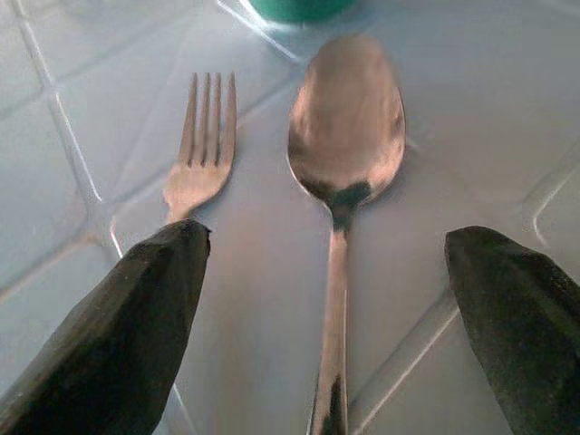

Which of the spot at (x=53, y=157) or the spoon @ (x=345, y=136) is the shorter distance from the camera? the spoon @ (x=345, y=136)
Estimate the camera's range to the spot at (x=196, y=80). 173 mm
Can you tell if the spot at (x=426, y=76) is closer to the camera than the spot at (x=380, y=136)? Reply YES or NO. NO
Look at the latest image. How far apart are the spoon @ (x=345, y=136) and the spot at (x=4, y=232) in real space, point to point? 132 mm
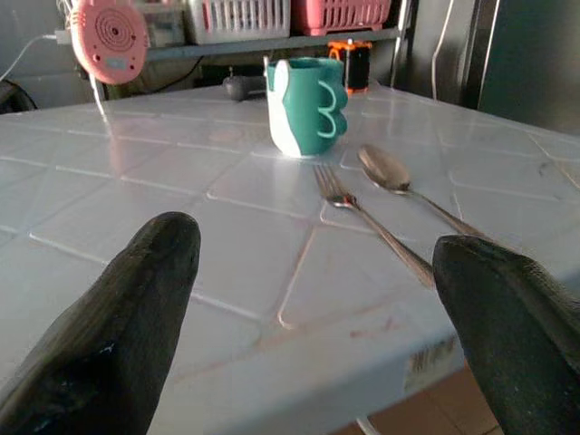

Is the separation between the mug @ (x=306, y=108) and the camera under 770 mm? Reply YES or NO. YES
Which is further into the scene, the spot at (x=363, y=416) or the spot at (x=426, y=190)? the spot at (x=426, y=190)
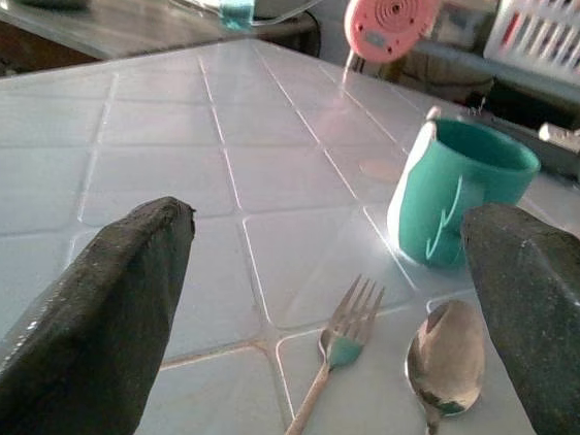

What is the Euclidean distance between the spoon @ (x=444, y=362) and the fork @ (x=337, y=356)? 56 mm
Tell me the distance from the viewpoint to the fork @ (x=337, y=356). 225 mm
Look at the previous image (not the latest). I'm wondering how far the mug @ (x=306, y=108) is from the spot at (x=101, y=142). 302 mm
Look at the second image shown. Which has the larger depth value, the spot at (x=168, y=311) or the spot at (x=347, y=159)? the spot at (x=347, y=159)
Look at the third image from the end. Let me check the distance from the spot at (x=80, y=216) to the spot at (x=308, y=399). 105 mm
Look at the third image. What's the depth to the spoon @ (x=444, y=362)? 218 mm
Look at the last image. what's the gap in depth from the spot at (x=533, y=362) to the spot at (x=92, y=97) 354 mm
